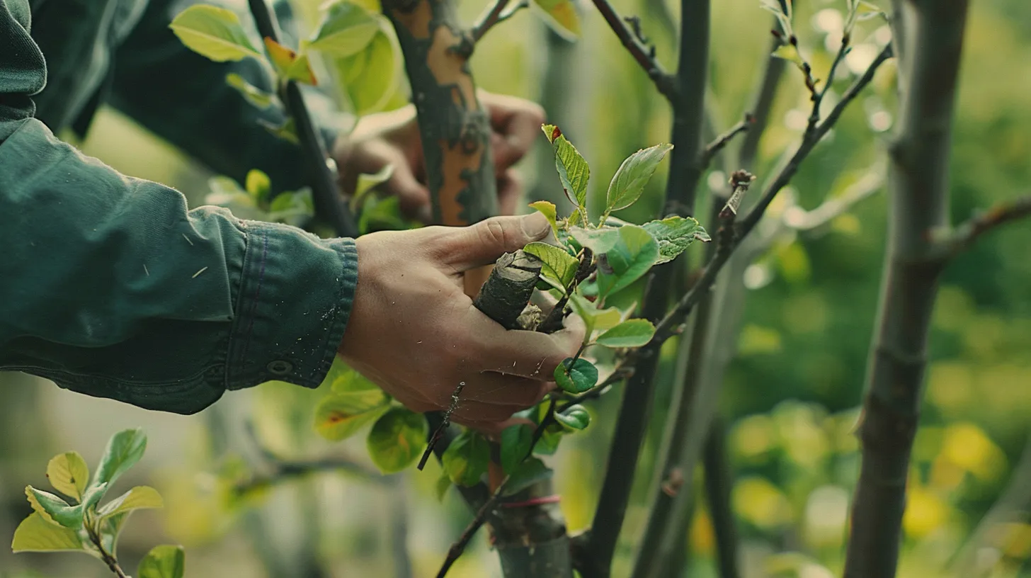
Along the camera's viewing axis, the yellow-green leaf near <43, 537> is 80.5 centimetres out.
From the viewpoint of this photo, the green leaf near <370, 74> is 98.8 centimetres away.
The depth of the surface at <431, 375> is 81.5 centimetres.
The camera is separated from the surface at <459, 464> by 86.3 centimetres.
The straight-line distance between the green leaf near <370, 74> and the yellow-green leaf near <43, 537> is 42.4 centimetres.
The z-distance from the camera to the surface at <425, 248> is 81.1 centimetres.
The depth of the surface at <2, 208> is 75.0 centimetres.
